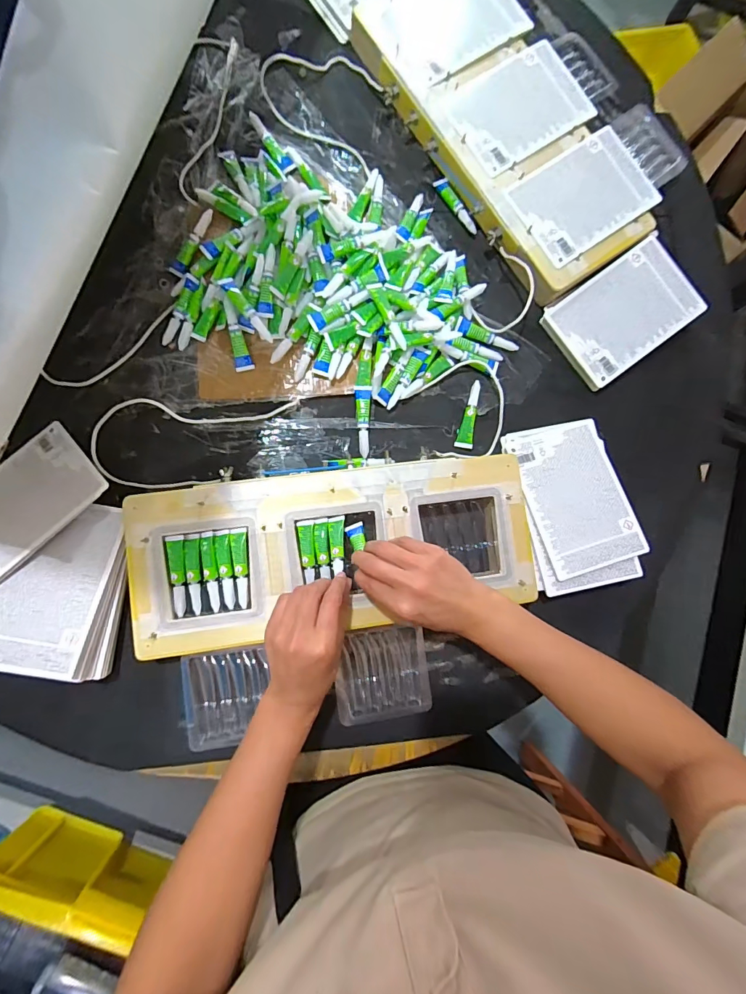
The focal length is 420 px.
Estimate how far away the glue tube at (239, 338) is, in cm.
47.7
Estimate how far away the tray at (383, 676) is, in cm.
46.6
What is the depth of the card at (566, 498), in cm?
48.8
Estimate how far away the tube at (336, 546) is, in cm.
43.9
